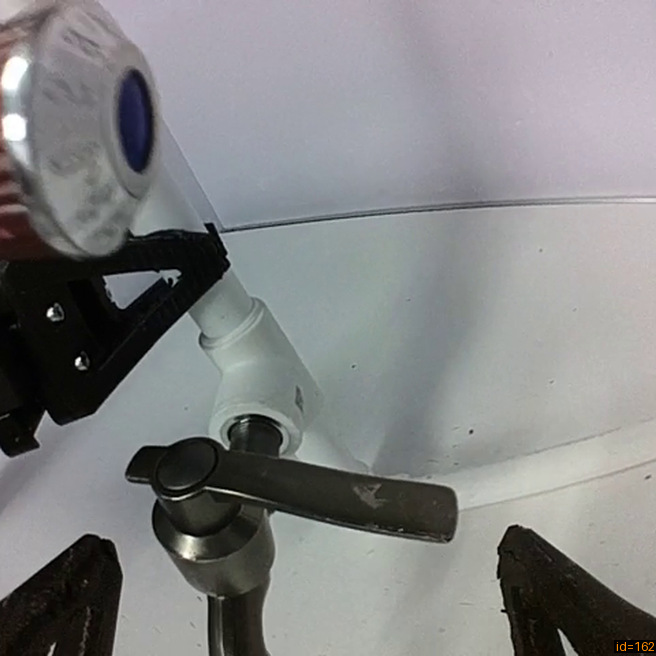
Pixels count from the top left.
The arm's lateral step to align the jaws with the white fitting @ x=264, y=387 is 1.8cm to the left.
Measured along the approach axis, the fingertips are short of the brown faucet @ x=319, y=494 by 0.6cm.
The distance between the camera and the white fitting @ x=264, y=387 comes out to 18.5cm.
